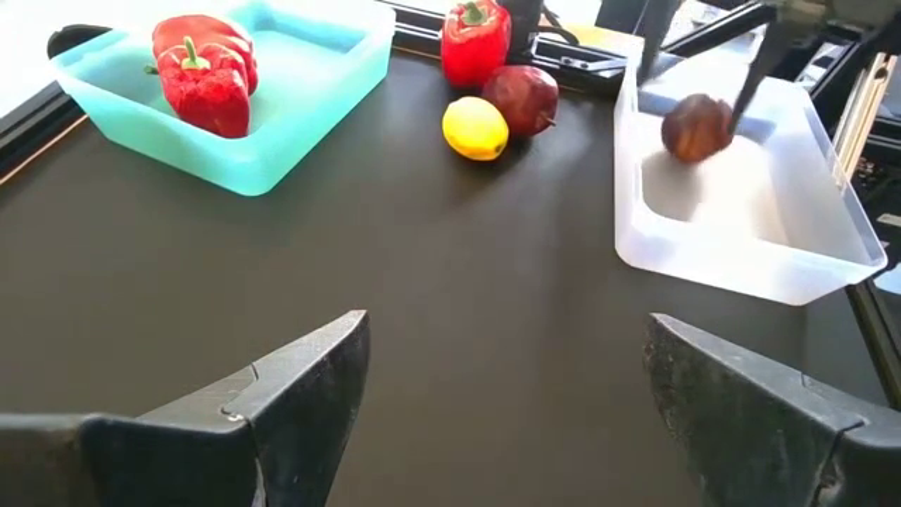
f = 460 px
**Question:** For the pepper to end up at the dark red apple, does it shift right or left?
**Answer:** right

**Question:** Is a gripper opening of 30 mm wide enough to fit around the lemon? Return a boolean.
**Answer:** false

**Question:** On the image's horizontal axis, does the dark red apple fall left or right of the lemon?
**Answer:** right

